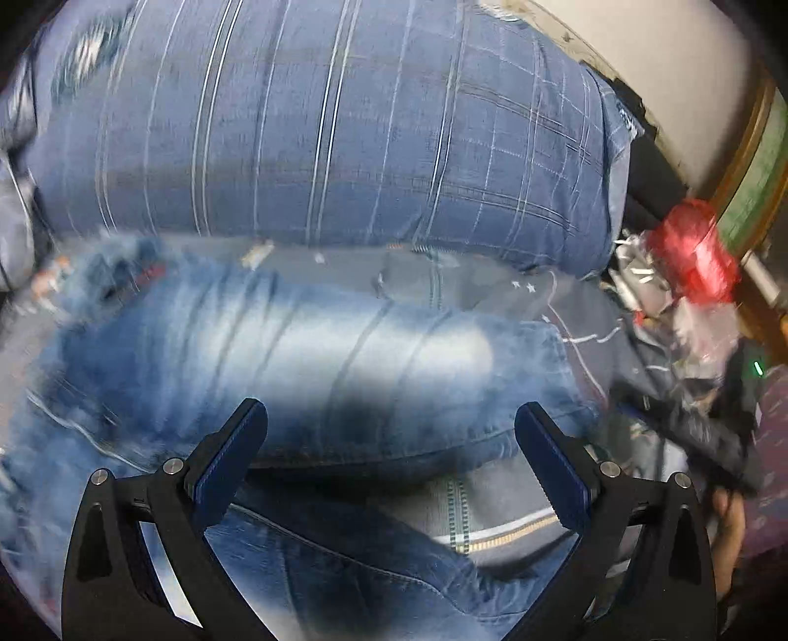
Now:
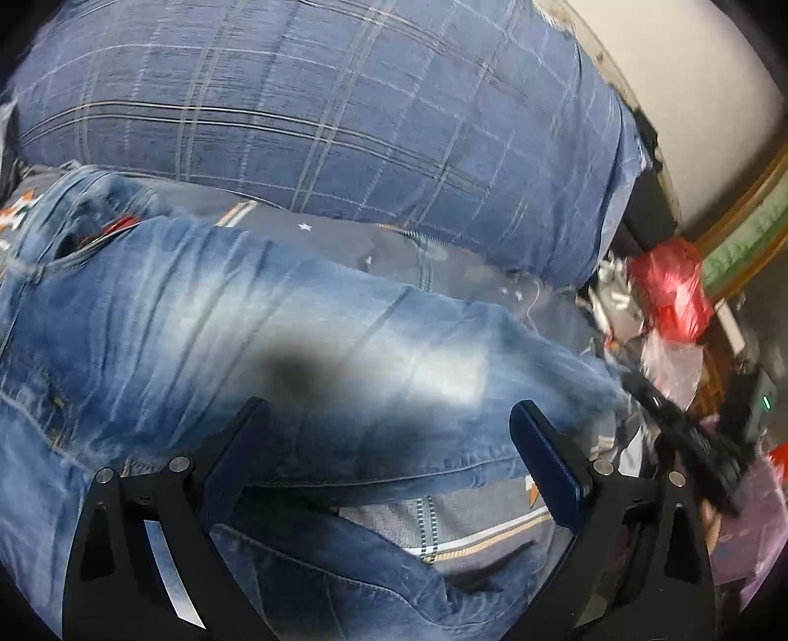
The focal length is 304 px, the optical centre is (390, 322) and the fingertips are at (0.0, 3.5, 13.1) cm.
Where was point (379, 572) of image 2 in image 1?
[407, 561]
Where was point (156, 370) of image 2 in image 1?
[193, 384]
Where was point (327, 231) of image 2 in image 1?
[341, 260]
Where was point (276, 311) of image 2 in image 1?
[287, 328]
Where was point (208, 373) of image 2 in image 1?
[238, 383]
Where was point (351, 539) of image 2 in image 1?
[377, 528]
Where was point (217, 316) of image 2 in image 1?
[240, 336]
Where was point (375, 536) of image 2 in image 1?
[401, 525]
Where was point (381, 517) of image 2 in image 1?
[409, 506]
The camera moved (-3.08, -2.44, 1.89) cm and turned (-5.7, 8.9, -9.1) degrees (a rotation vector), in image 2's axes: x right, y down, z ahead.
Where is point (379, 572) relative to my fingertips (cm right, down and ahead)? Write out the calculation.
In image 1: (407, 561)
Lens distortion: too large to triangulate
Depth by eye: about 15.2 cm
Right of the camera: about -0.8 cm
Down from the camera: about 16.7 cm
Offset = (right, down, depth) - fingertips = (-0.8, 16.7, 15.2) - (0.0, 3.5, 13.1) = (-0.8, 13.2, 2.1) cm
Would the fingertips close on that exact spot? no
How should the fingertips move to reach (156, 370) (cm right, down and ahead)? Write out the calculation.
In image 1: (193, 384)
Lens distortion: too large to triangulate
Depth by eye: about 13.1 cm
Right of the camera: about -13.1 cm
Down from the camera: about 2.7 cm
Offset = (right, down, depth) - fingertips = (-13.1, 2.7, 13.1) - (0.0, 3.5, 13.1) = (-13.1, -0.8, 0.0) cm
Would the fingertips close on that exact spot? no
